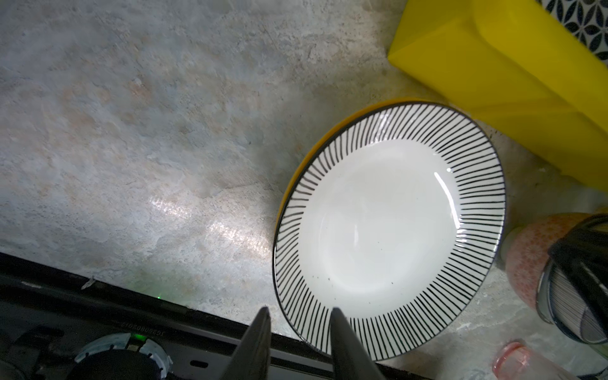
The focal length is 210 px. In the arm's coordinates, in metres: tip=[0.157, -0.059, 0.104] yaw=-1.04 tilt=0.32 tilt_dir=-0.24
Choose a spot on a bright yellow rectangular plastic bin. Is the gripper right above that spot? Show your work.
Bright yellow rectangular plastic bin: pixel (547, 82)
Where the gripper would land: (280, 257)
Error right in the picture: about 0.134 m
Error up in the picture: about 0.098 m
Picture right, in the arm's axes = (cos(yaw), sin(yaw)) = (cos(-1.04), sin(-1.04)) = (0.506, -0.862)
Picture up, in the arm's axes = (-sin(yaw), cos(yaw)) = (0.862, 0.506)
Move = error right * picture right + error up * picture up = 0.134 * (0.506, -0.862) + 0.098 * (0.862, 0.506) = (0.152, -0.066) m
New position = tip + move = (0.157, -0.059) + (0.152, -0.066) = (0.309, -0.125) m
Distance to move = sqrt(0.152^2 + (-0.066)^2) = 0.166 m
Lined up (within 0.02 m)? 0.166 >= 0.02, so no
